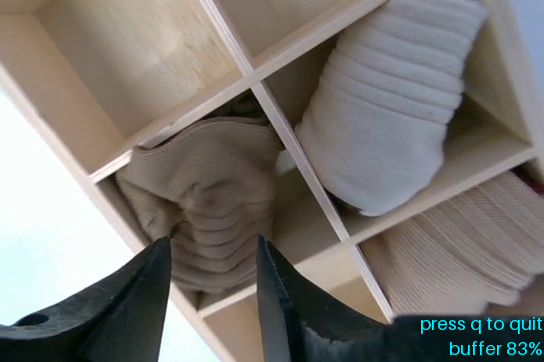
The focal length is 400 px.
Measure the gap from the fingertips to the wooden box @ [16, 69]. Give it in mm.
98 millimetres
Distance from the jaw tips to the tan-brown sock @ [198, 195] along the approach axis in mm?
20 millimetres
